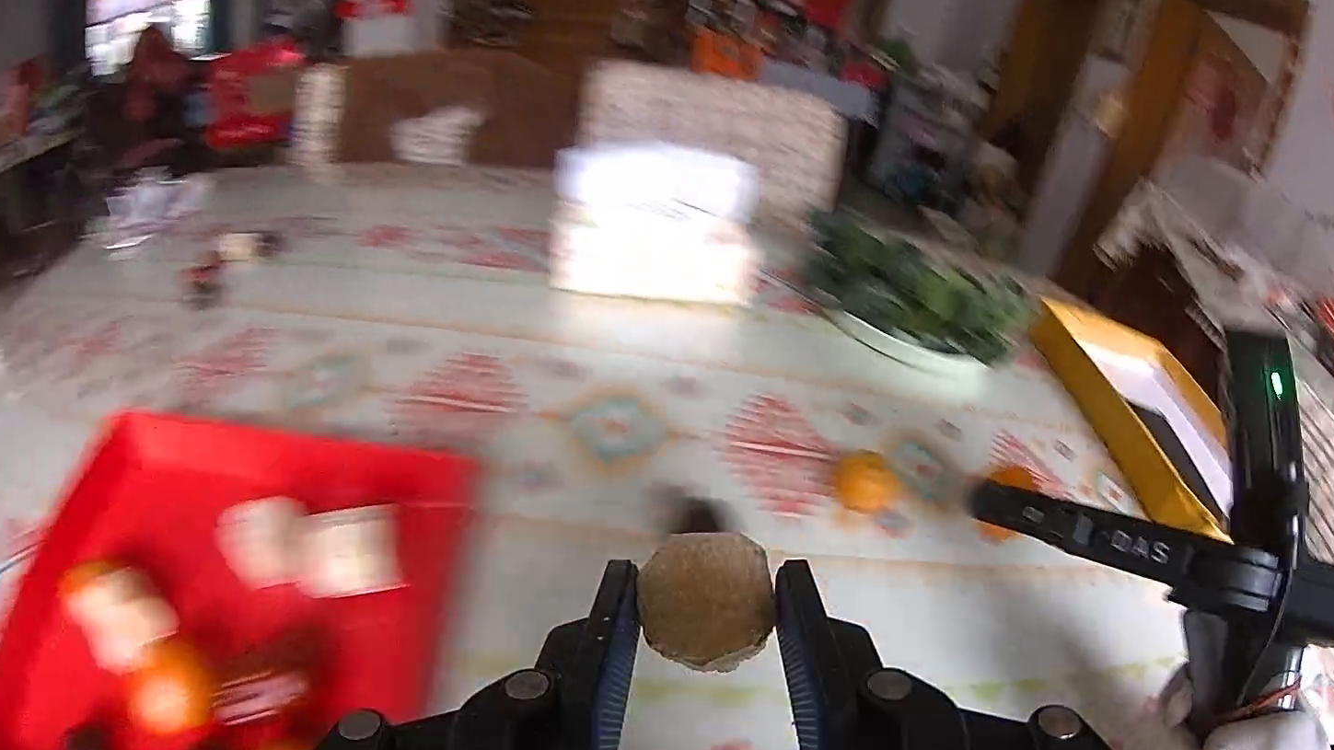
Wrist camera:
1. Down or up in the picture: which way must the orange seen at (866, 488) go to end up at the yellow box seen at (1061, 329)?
Up
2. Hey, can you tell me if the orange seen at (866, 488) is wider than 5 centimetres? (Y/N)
N
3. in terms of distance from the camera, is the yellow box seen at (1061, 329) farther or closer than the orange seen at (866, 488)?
Farther
